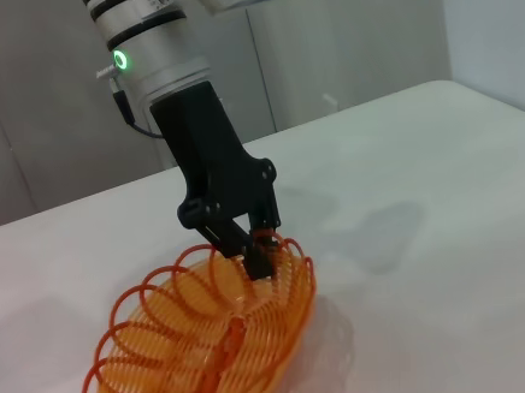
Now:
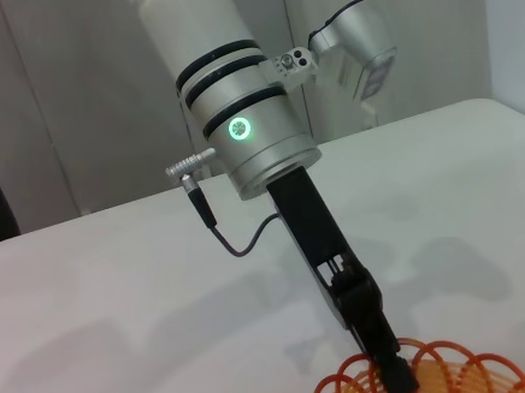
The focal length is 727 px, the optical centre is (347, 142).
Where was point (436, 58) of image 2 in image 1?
[395, 44]
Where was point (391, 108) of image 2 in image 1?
[353, 97]
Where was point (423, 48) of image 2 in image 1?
[381, 35]
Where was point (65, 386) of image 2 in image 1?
[31, 371]
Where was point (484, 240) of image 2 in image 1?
[444, 212]
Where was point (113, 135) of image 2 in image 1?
[73, 135]
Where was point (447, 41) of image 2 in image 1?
[404, 27]
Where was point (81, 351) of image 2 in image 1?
[46, 337]
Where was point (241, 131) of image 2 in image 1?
moved
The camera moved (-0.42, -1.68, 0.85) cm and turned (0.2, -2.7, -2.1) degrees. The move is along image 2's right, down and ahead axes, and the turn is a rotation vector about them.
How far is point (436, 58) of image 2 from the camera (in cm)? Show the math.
Match in image 1: (395, 44)
Lens distortion: small
Without the rotation = (395, 44) rotated by (-0.2, 2.7, 2.1) degrees = (433, 49)
Shift in y = 49 - 58 = -9 px, too small to triangulate
Depth ≈ 129.3 cm
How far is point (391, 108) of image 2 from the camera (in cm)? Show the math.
Match in image 1: (353, 97)
Lens distortion: small
Without the rotation = (353, 97) rotated by (-0.2, 2.7, 2.1) degrees = (389, 100)
Shift in y = 100 - 108 = -8 px, too small to triangulate
Depth ≈ 157.5 cm
